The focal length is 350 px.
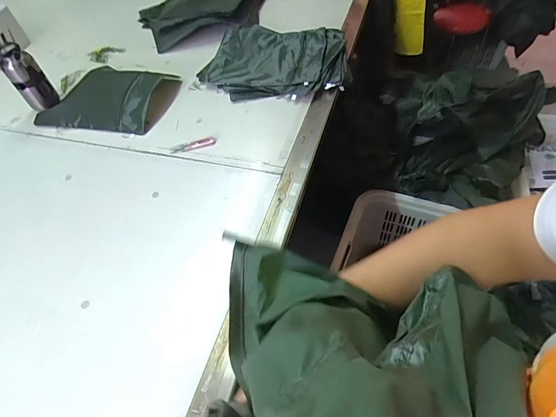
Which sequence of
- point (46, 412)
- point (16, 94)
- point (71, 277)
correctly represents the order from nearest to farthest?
point (46, 412), point (71, 277), point (16, 94)

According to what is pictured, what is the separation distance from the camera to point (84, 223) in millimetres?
688

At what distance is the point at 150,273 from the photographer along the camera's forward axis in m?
0.63

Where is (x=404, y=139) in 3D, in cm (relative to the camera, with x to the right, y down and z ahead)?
(44.7, -24.1, 123.1)

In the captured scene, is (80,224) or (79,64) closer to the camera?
(80,224)

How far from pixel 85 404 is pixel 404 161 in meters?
1.10

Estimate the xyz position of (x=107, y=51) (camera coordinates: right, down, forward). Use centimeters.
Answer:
(-54.2, -49.9, 110.9)

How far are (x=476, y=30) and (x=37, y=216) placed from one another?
2500 mm

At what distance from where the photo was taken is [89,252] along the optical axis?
2.129 feet

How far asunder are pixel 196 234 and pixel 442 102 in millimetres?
1122

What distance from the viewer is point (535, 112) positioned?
1206mm

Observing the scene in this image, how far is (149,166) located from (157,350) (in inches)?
14.79

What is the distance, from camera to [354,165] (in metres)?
1.28

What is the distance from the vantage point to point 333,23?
158.3 cm

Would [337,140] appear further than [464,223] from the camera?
Yes

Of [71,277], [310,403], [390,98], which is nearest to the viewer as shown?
[310,403]

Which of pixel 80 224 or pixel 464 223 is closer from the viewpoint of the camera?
pixel 464 223

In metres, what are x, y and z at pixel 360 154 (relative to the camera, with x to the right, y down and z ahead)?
(0.297, -0.194, 1.265)

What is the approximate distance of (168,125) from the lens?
2.803ft

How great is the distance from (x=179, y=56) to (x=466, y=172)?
3.274 feet

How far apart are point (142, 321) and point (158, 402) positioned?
136 millimetres

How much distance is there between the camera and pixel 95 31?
1.59 metres

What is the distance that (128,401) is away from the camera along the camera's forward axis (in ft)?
1.89
